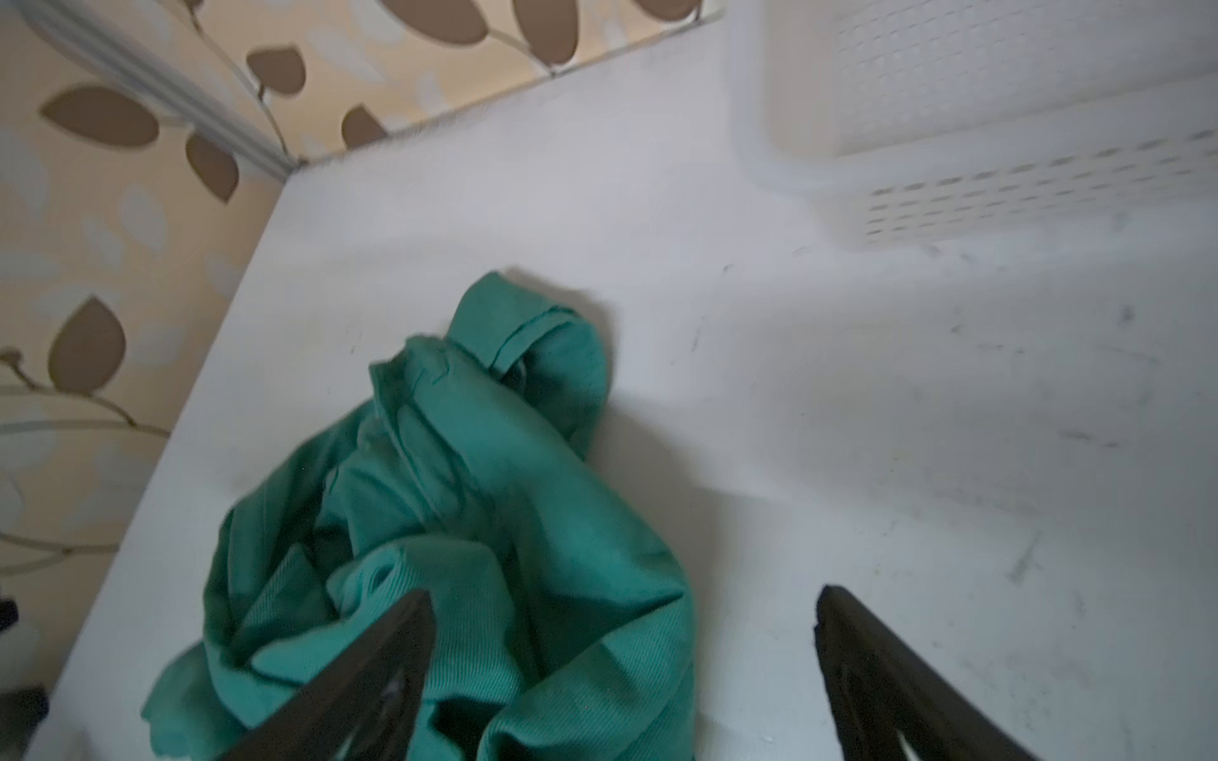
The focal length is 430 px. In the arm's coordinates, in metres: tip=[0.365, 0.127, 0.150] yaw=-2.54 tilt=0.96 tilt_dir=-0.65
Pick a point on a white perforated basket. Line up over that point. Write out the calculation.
White perforated basket: at (945, 117)
Where the gripper would land: (729, 593)
Error right in the image ≈ 0.146 m
Error up in the image ≈ 0.226 m
Image right, in the arm's axes = (cos(yaw), sin(yaw)) = (cos(-2.54), sin(-2.54)) = (-0.824, -0.566)
Image up, in the arm's axes = (-sin(yaw), cos(yaw)) = (0.566, -0.824)
Move = error right · image right + error up · image up = 0.146 · (-0.824, -0.566) + 0.226 · (0.566, -0.824) = (0.008, -0.269) m
New position = tip + move = (0.365, 0.127) + (0.008, -0.269) = (0.373, -0.142) m
Length of the move = √(0.008² + (-0.269)²) = 0.269 m
Lined up before moving (within 0.02 m)? 0.269 ≥ 0.02, so no
